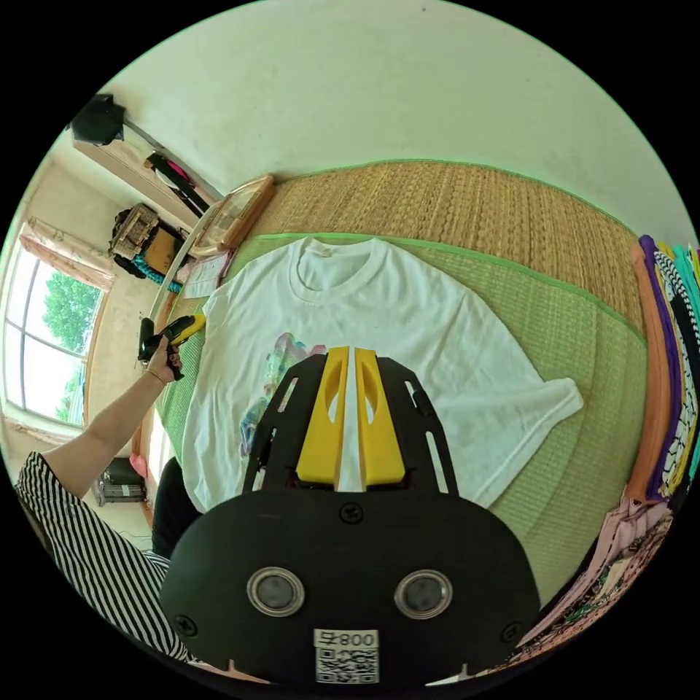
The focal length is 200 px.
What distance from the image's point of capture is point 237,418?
384mm

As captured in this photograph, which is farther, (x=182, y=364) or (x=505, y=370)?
(x=182, y=364)

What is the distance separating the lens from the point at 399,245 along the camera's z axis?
0.324 meters

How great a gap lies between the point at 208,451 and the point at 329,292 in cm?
47.8

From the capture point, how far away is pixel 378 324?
0.307 m

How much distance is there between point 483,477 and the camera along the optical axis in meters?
0.199

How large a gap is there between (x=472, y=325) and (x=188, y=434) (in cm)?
70.9

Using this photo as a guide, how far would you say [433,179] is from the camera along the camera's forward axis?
32.6 centimetres

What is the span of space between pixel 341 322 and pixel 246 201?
2.469 ft

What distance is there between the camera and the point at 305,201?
1.573 feet

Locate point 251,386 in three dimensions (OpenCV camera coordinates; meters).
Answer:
(-0.209, 0.065, 0.387)

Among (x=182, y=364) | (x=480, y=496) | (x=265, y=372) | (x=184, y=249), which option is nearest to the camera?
(x=480, y=496)

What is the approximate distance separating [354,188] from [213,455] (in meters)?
0.742

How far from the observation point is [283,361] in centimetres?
36.7

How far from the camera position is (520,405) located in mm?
201

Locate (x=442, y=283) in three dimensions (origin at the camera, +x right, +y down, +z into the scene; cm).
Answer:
(13.4, -10.6, 27.8)

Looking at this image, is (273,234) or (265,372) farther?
(273,234)

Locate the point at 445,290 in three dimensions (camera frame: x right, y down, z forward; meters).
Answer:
(0.135, -0.094, 0.275)

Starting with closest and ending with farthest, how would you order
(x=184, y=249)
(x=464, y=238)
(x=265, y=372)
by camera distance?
(x=464, y=238)
(x=265, y=372)
(x=184, y=249)

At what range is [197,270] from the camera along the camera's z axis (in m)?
0.675

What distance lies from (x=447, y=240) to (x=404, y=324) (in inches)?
6.74

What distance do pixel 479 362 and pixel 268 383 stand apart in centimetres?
35.7

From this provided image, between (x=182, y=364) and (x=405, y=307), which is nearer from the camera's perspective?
(x=405, y=307)
